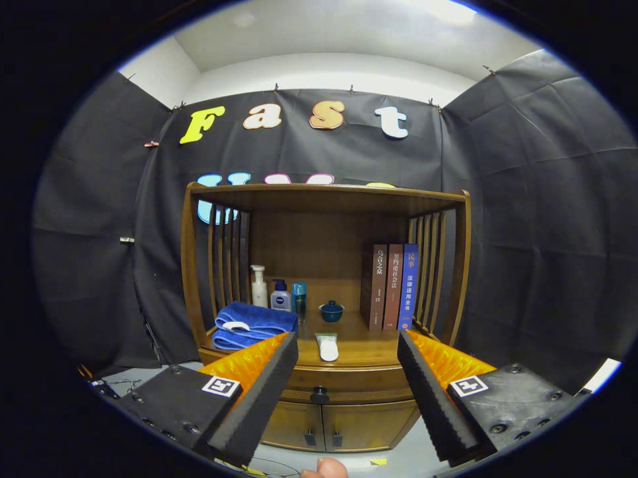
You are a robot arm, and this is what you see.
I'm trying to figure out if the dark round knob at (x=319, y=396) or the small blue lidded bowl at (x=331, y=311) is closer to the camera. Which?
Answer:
dark round knob
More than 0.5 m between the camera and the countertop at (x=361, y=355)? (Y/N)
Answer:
N
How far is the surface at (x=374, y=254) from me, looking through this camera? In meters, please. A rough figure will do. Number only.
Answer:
0.53
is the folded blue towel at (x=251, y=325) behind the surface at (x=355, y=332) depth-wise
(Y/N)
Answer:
N
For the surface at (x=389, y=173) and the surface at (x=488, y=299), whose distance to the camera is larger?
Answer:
surface at (x=389, y=173)
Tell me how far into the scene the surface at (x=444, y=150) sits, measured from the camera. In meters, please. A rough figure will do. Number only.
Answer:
0.98
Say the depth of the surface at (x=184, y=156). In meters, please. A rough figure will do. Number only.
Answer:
1.07
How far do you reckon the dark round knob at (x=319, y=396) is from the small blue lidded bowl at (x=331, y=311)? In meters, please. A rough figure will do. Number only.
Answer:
0.29
